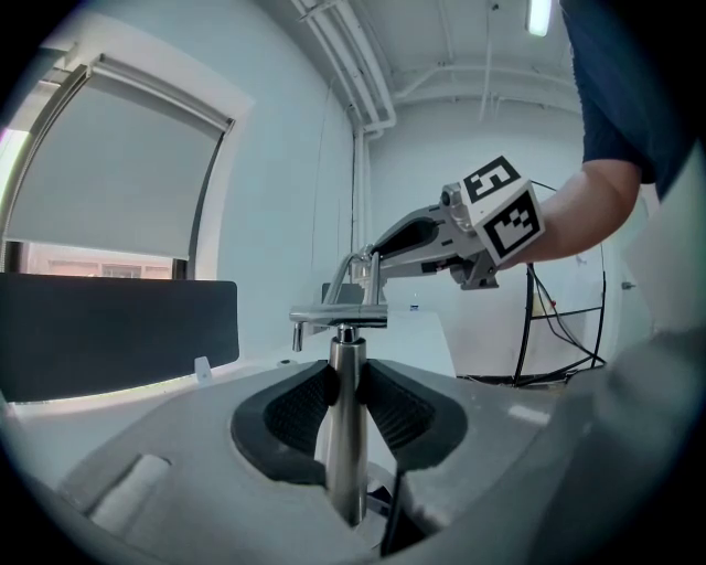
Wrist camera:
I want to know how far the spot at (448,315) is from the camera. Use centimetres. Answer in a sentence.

The spot at (448,315) lies at roughly 135.8 centimetres from the camera.

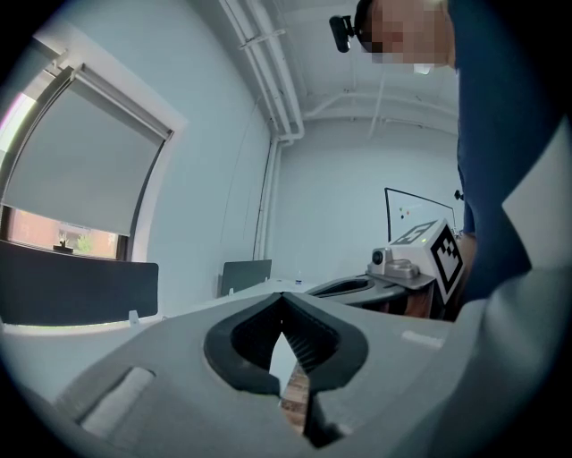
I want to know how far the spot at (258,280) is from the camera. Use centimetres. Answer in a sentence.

The spot at (258,280) lies at roughly 128.3 centimetres from the camera.

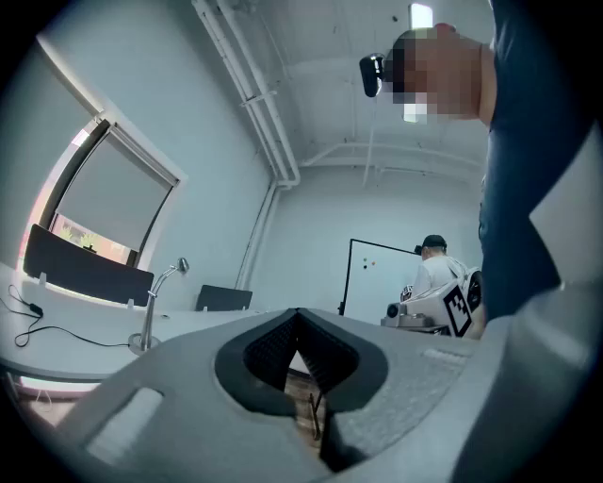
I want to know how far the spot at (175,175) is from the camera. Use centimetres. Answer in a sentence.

The spot at (175,175) lies at roughly 92.0 centimetres from the camera.

